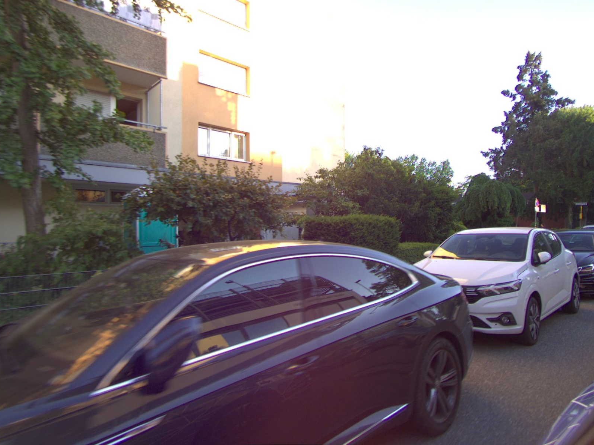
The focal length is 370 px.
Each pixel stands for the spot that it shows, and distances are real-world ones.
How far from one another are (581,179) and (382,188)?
33.5 m

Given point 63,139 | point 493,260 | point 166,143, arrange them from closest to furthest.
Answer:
point 493,260, point 63,139, point 166,143

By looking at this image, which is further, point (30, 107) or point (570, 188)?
point (570, 188)

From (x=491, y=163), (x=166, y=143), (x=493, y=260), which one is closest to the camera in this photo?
(x=493, y=260)

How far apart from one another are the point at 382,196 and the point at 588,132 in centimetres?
3394

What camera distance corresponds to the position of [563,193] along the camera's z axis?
35.2m

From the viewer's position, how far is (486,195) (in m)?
34.7

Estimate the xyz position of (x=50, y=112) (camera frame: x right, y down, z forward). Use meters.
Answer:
(-4.08, -1.76, 5.96)

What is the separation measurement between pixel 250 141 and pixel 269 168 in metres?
1.43

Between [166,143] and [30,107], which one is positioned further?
[166,143]

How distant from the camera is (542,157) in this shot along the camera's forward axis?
36.8 m

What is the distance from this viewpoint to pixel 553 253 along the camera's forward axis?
235 inches

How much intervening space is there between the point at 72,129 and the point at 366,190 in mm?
9322

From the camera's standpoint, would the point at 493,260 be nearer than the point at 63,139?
Yes

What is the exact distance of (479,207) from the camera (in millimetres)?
36055

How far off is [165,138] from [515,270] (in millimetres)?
9402

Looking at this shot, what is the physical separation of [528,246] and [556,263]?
71cm

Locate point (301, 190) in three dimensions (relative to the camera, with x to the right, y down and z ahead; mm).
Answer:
(134, -988, 11706)

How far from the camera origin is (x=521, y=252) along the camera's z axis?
6.28 metres

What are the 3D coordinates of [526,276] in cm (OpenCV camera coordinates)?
(290, 66, 477)

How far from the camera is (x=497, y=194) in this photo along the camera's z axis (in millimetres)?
33818

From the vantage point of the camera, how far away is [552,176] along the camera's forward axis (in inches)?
1448

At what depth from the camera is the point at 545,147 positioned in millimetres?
36274
